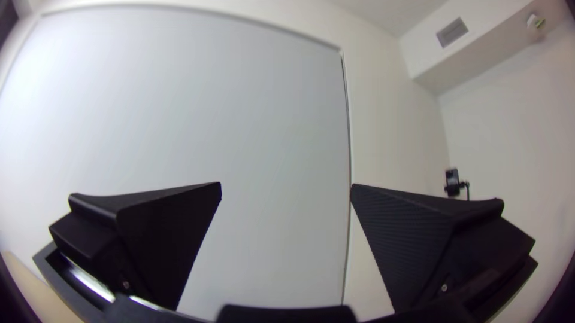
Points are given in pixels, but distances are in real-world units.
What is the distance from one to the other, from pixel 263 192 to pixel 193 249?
544 millimetres

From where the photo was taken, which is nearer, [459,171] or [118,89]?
[118,89]

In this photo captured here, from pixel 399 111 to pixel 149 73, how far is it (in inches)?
45.40

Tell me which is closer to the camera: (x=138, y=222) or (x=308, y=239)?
(x=138, y=222)

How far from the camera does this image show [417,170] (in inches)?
36.01

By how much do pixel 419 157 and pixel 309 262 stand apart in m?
0.81

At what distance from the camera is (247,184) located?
59.0 centimetres

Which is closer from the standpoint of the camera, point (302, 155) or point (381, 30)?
point (302, 155)

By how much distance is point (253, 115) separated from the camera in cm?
66.5

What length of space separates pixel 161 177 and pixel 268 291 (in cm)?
47.3

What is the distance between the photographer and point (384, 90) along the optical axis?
0.98 meters

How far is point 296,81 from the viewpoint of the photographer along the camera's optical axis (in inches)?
30.59

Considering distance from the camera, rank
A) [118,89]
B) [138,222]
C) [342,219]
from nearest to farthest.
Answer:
[138,222] → [118,89] → [342,219]

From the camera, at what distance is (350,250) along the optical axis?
640 mm

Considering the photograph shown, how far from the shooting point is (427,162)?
0.98m

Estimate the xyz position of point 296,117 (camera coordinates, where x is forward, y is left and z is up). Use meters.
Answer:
(0.726, -0.036, 0.067)

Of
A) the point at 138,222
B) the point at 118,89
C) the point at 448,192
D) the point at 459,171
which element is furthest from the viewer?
the point at 459,171

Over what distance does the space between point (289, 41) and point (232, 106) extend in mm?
416

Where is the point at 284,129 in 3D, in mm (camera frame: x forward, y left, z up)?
(694, 8, 24)

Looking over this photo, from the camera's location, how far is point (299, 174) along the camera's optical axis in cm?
66.4

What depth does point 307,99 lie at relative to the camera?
76.9cm

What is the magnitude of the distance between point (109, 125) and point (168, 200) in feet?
2.13

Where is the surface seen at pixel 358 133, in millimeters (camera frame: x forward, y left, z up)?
(810, -295, 12)
